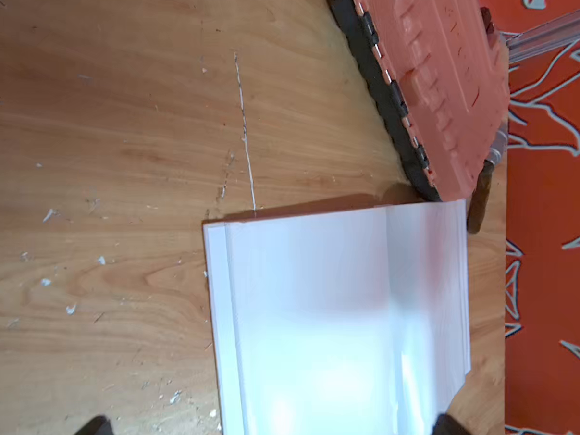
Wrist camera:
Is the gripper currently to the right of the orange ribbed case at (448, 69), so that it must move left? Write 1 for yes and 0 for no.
0
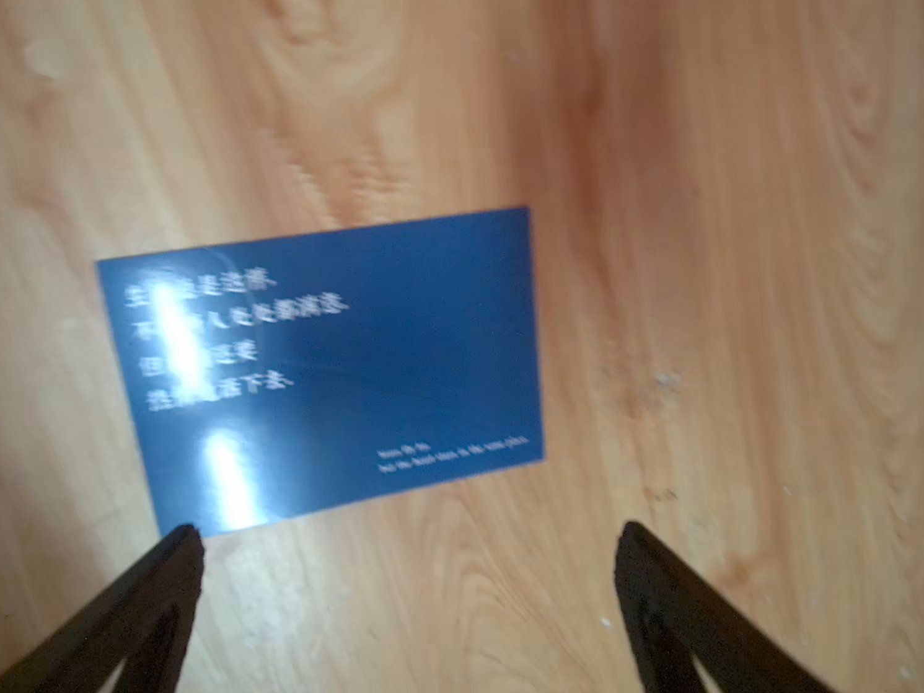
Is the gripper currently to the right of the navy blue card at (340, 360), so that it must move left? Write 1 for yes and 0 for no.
1
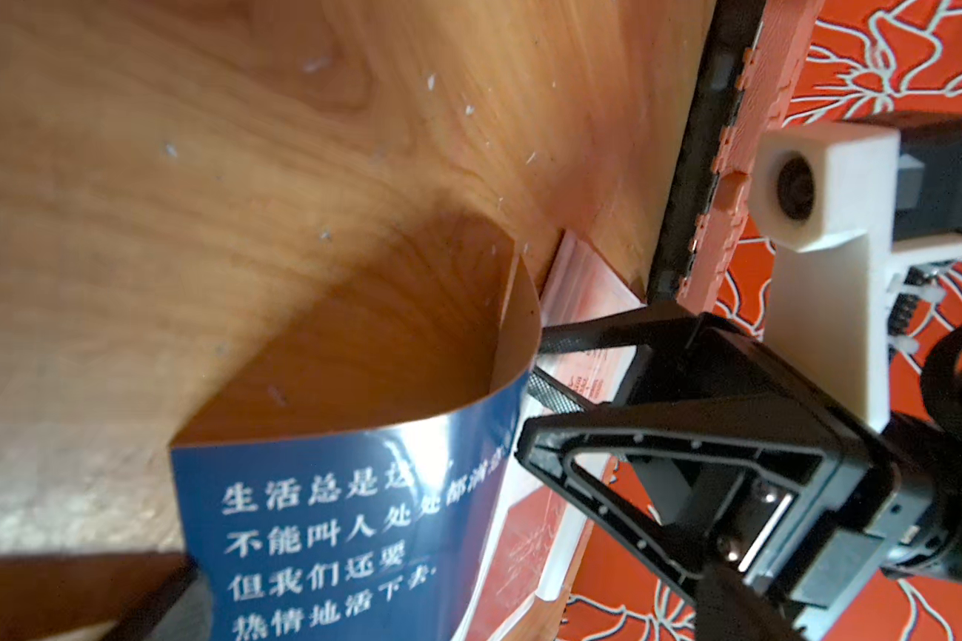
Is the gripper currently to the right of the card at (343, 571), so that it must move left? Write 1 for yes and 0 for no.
1
